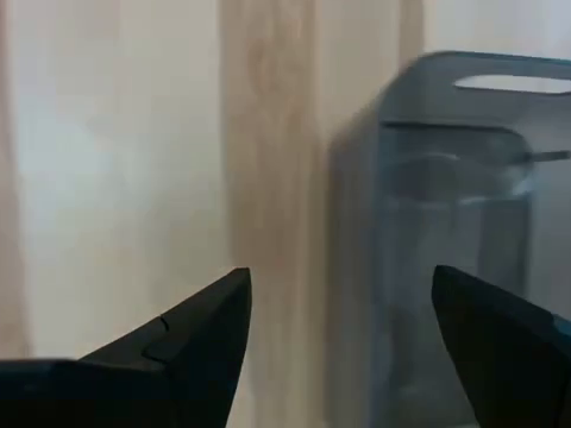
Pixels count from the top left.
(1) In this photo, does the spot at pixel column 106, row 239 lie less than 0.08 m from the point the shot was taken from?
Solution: No.
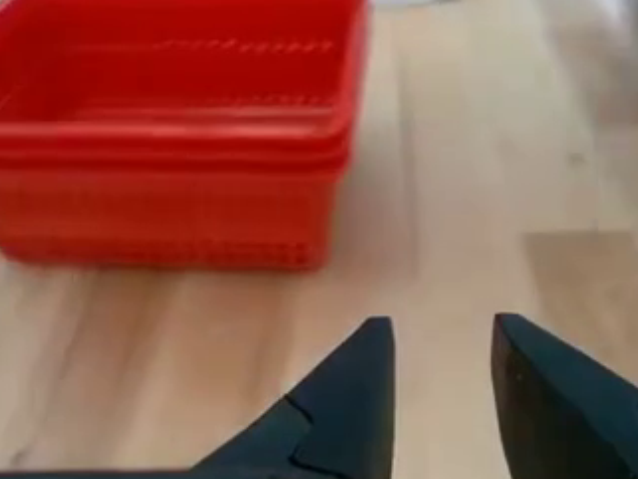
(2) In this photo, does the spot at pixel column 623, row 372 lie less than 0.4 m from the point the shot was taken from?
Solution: Yes.
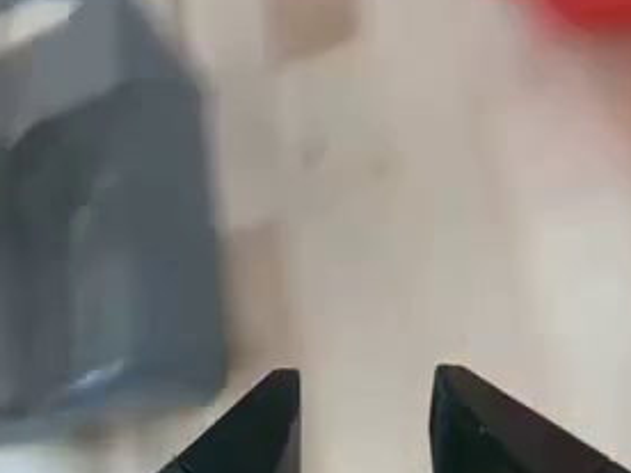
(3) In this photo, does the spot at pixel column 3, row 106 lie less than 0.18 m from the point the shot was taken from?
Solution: No.
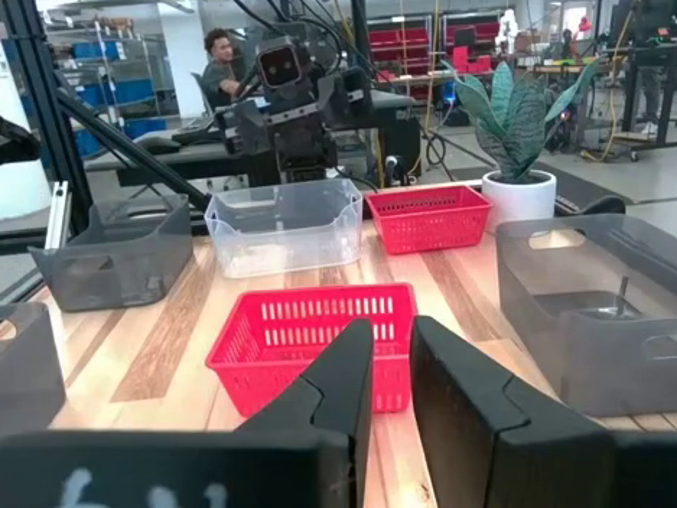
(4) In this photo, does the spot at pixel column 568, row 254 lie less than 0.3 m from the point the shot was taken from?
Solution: No.
